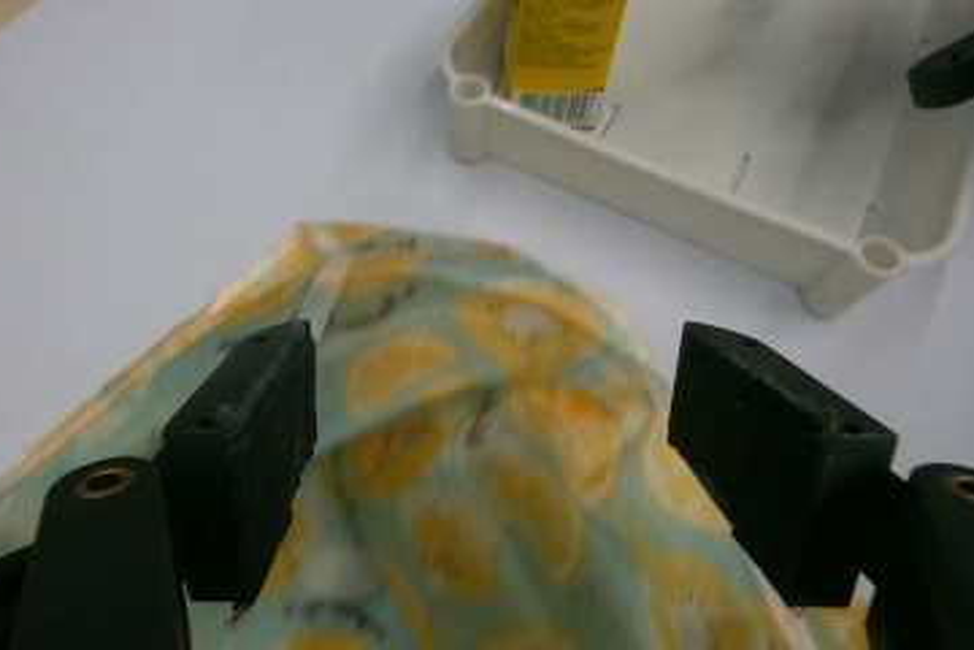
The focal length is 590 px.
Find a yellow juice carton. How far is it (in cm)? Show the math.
Position in the image: (561, 31)
Endpoints: (506, 45), (610, 66)
Size in the image = sqrt((610 - 506)^2 + (66 - 45)^2) = 106 px
Real size ≈ 4.3 cm
Depth = focal length * real size / size in the image = 590 * 4.3 / 106 = 23.9 cm
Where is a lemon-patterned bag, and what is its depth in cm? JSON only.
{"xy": [509, 524], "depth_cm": 15.1}
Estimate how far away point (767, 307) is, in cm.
23.2
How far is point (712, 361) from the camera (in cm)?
9.1
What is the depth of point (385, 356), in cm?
15.8
